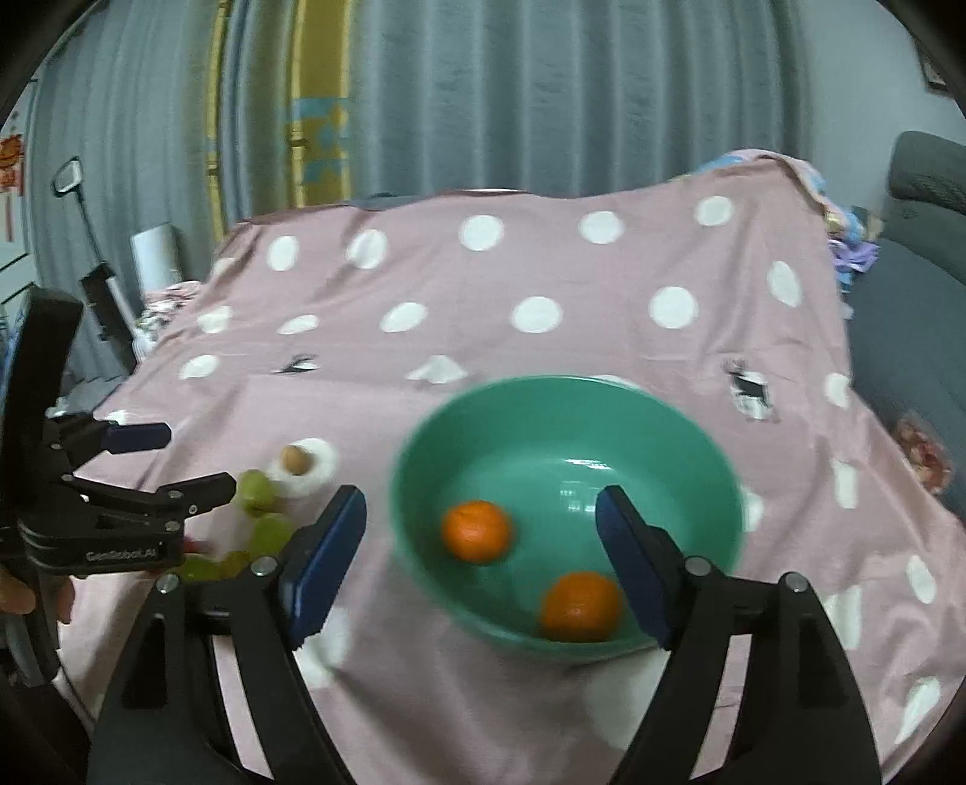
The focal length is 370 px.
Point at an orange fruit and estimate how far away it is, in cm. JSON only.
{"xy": [477, 532], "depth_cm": 21.6}
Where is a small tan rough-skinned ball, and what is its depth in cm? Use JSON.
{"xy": [296, 462], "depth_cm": 29.0}
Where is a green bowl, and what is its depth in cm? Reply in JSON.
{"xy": [531, 445], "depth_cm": 29.5}
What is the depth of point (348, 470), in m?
0.294
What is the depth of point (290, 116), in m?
0.730
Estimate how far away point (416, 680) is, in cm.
15.5
